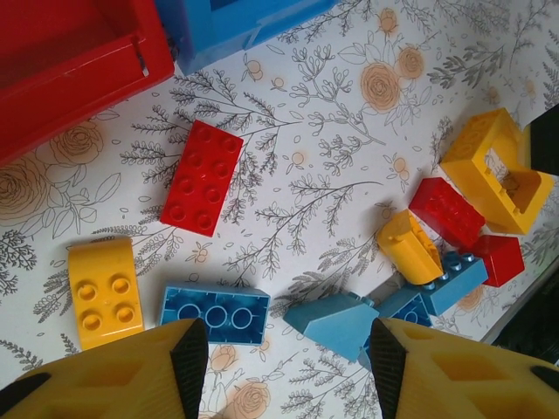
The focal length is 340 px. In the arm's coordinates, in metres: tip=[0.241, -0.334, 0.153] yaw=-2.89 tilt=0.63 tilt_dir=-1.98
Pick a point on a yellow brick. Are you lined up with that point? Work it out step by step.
Yellow brick: pixel (103, 292)
Where the gripper would land, going straight down: (199, 271)
Gap right in the image ≈ -0.054 m
Gap up in the image ≈ -0.006 m
Image right, in the arm's axes = (cos(yaw), sin(yaw)) = (cos(-2.89), sin(-2.89)) = (-0.969, -0.249)
Image up, in the arm's axes = (-sin(yaw), cos(yaw)) = (0.249, -0.969)
Move = gap right * image right + gap up * image up = -0.054 * (-0.969, -0.249) + (-0.006) * (0.249, -0.969) = (0.051, 0.019) m
New position = tip + move = (0.241, -0.334) + (0.051, 0.019) = (0.292, -0.315) m
Distance to move = sqrt(0.051^2 + 0.019^2) = 0.054 m
Lined up (within 0.02 m)? 0.054 >= 0.02, so no
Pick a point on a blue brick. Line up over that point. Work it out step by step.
Blue brick: pixel (216, 314)
Where the gripper would land, going straight down: (199, 271)
Gap right in the image ≈ 0.007 m
Gap up in the image ≈ -0.025 m
Image right, in the arm's axes = (cos(yaw), sin(yaw)) = (cos(-2.89), sin(-2.89)) = (-0.969, -0.249)
Image up, in the arm's axes = (-sin(yaw), cos(yaw)) = (0.249, -0.969)
Move = gap right * image right + gap up * image up = 0.007 * (-0.969, -0.249) + (-0.025) * (0.249, -0.969) = (-0.013, 0.022) m
New position = tip + move = (0.241, -0.334) + (-0.013, 0.022) = (0.228, -0.312) m
Distance to move = sqrt((-0.013)^2 + 0.022^2) = 0.026 m
Lined up before the move (within 0.02 m)? 0.026 >= 0.02, so no
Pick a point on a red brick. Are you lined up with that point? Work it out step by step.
Red brick: pixel (203, 176)
Where the gripper would land, going straight down: (199, 271)
Gap right in the image ≈ -0.002 m
Gap up in the image ≈ 0.057 m
Image right, in the arm's axes = (cos(yaw), sin(yaw)) = (cos(-2.89), sin(-2.89)) = (-0.969, -0.249)
Image up, in the arm's axes = (-sin(yaw), cos(yaw)) = (0.249, -0.969)
Move = gap right * image right + gap up * image up = -0.002 * (-0.969, -0.249) + 0.057 * (0.249, -0.969) = (0.016, -0.055) m
New position = tip + move = (0.241, -0.334) + (0.016, -0.055) = (0.257, -0.389) m
Distance to move = sqrt(0.016^2 + (-0.055)^2) = 0.057 m
Lined up (within 0.02 m)? 0.057 >= 0.02, so no
